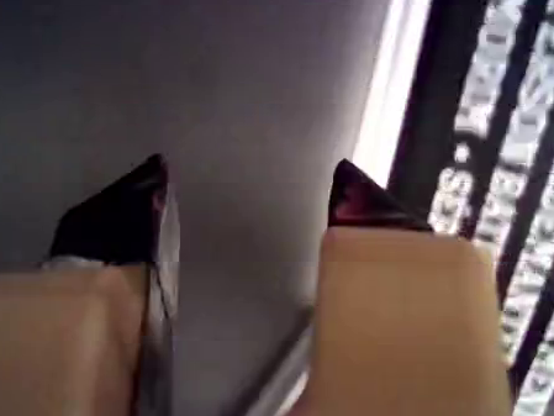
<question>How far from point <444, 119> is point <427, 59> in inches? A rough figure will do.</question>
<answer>2 inches</answer>
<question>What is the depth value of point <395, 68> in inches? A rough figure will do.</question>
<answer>22 inches</answer>
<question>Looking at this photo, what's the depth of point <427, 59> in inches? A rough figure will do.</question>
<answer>22 inches</answer>
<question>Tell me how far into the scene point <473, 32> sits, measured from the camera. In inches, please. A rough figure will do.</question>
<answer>21 inches</answer>
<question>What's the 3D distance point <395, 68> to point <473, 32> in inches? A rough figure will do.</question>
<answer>3 inches</answer>
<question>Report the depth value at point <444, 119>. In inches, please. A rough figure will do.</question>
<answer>22 inches</answer>
